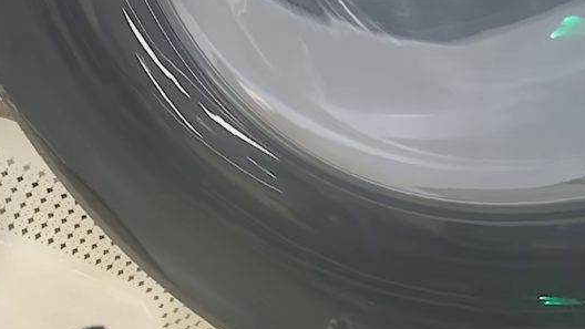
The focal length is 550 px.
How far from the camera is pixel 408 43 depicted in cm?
38.0

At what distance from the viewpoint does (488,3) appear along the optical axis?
359 mm

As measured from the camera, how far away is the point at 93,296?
0.481 metres

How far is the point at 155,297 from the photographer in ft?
1.654

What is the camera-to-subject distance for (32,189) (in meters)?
0.419

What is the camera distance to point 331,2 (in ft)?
1.214

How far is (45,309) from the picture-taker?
0.444 m

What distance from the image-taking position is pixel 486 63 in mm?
383

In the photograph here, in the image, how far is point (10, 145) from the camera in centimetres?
38.0
